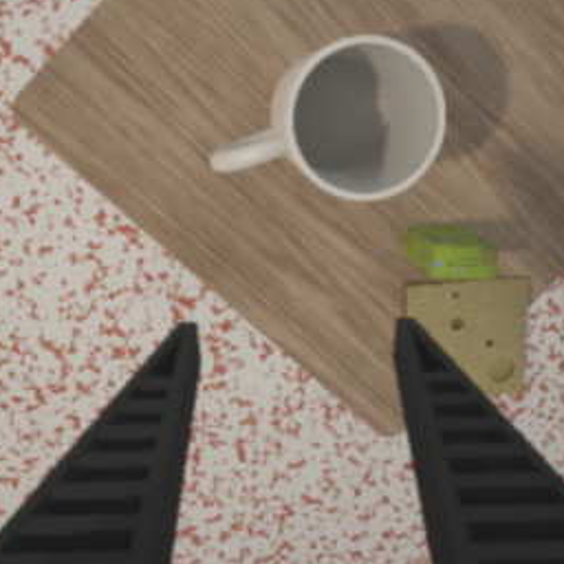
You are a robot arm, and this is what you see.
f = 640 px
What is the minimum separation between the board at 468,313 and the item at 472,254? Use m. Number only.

0.016

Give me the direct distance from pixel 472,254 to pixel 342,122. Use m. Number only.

0.105

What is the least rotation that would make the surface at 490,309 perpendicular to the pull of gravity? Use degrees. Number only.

0

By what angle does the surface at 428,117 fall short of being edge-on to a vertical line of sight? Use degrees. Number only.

1

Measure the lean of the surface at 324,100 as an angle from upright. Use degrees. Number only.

90

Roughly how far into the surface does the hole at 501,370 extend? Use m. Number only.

0.006

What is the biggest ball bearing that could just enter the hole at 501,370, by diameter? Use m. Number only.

0.018

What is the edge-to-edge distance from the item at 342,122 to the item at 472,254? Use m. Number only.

0.045

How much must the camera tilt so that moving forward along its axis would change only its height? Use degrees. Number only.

17

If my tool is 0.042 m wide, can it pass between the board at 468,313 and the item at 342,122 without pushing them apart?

yes

